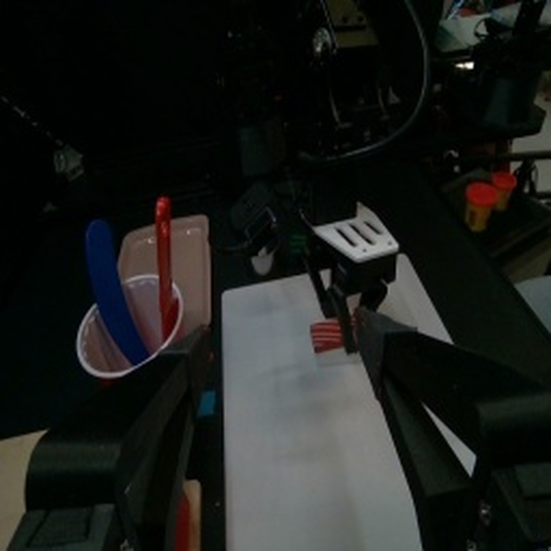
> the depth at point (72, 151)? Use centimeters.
73.0
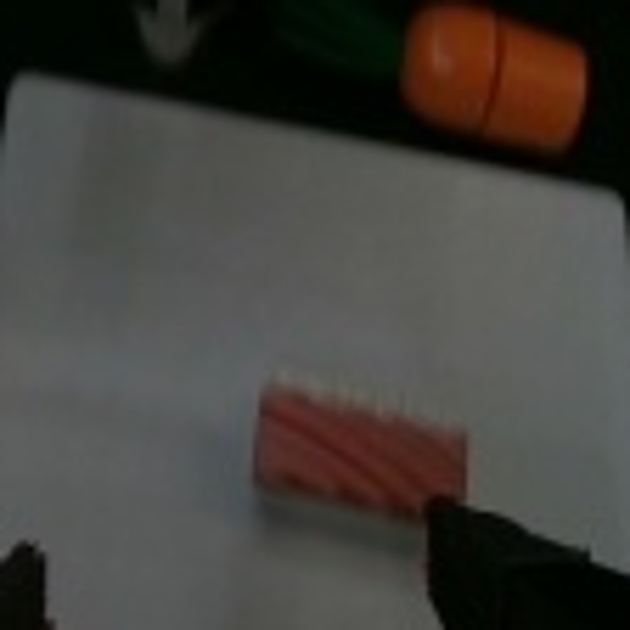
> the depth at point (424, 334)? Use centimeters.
35.7
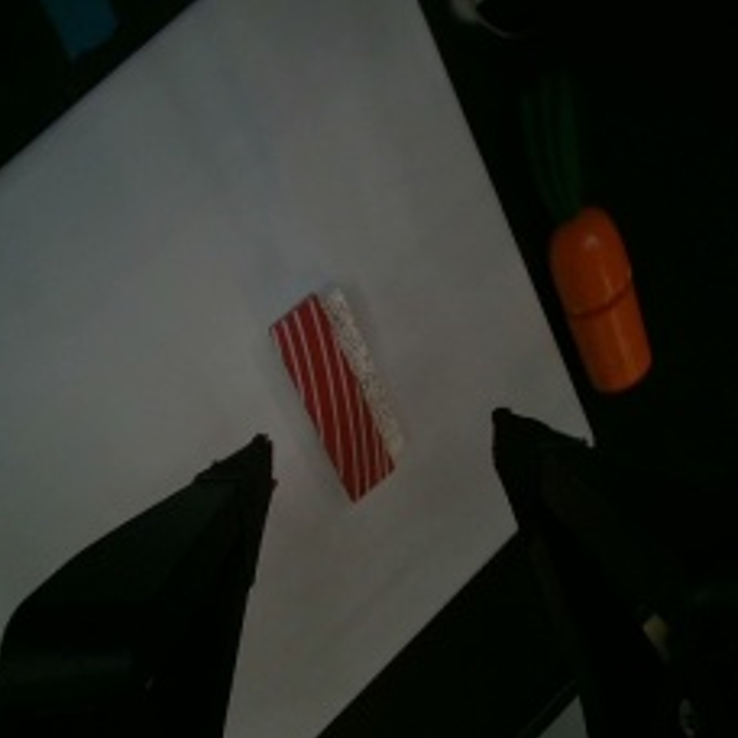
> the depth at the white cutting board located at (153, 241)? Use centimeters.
24.7
